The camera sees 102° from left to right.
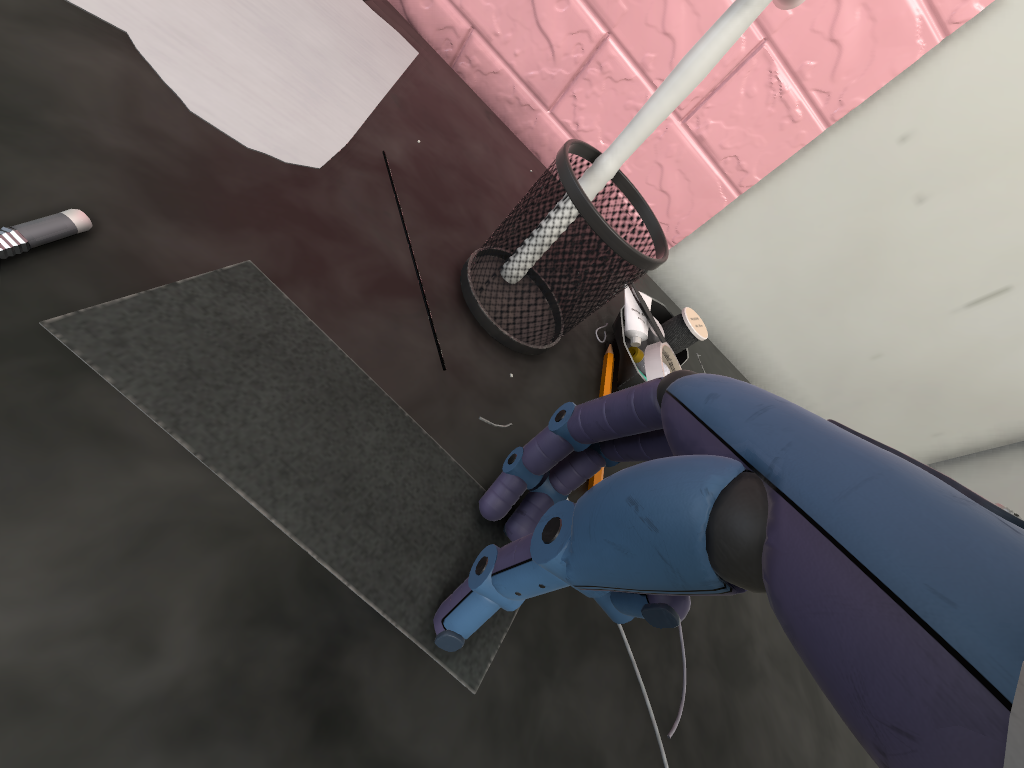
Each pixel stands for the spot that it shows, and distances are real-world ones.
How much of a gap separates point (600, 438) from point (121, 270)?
0.609 ft

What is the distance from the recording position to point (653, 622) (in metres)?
0.122

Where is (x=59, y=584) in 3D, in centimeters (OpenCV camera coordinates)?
(-11.7, 5.2, 10.6)

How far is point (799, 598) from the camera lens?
0.062 m

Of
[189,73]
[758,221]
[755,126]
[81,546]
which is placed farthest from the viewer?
[758,221]

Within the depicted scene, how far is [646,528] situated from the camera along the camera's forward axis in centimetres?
8.6

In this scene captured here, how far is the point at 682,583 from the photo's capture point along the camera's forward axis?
0.276ft

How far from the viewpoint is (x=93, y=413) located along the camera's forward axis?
0.125 m

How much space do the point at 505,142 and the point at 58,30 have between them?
12.06 inches

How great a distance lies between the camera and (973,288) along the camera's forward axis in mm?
408

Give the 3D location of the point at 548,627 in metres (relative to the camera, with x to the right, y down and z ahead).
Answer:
(0.017, 0.112, 0.189)

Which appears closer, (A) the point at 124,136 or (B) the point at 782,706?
(A) the point at 124,136

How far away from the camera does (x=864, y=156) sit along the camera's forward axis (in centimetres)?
36.7

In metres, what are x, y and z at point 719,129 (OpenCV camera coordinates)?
(0.191, -0.234, 0.378)

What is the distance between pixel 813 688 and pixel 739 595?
3.59 inches

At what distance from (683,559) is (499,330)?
0.187 metres

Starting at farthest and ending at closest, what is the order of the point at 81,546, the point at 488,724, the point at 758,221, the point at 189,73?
the point at 758,221 → the point at 189,73 → the point at 488,724 → the point at 81,546

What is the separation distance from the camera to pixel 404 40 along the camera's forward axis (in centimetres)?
36.5

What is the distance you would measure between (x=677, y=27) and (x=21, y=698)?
0.510m

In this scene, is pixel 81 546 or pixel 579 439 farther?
pixel 579 439

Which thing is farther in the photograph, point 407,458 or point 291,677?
point 407,458

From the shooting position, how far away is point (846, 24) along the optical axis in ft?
1.029

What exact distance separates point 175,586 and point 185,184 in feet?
0.530
